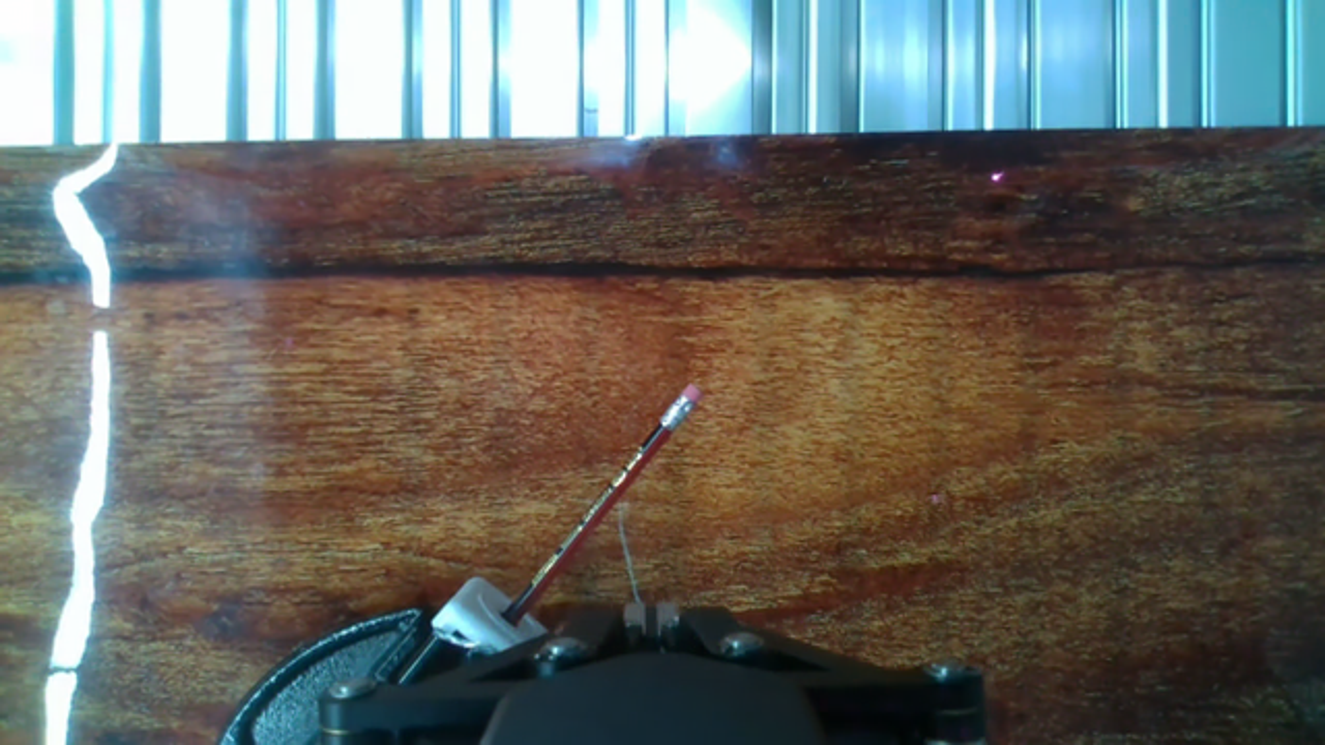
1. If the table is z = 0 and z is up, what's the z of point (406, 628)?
0.8 inches
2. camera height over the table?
16.6 inches
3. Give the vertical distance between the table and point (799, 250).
0.0 inches
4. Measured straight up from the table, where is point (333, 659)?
0.6 inches
